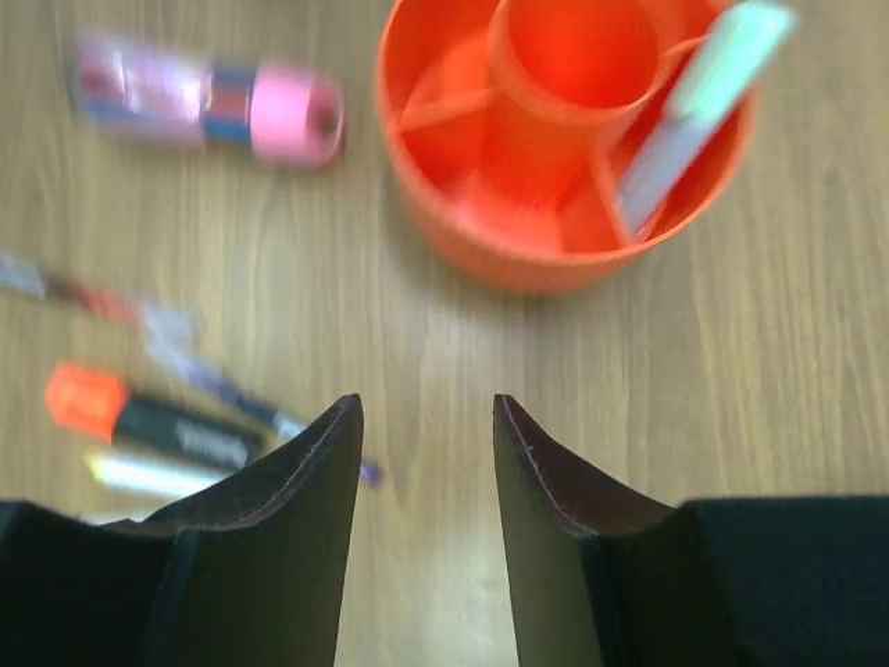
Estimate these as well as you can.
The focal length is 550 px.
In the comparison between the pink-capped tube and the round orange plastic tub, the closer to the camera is the round orange plastic tub.
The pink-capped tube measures 1.6 inches across.
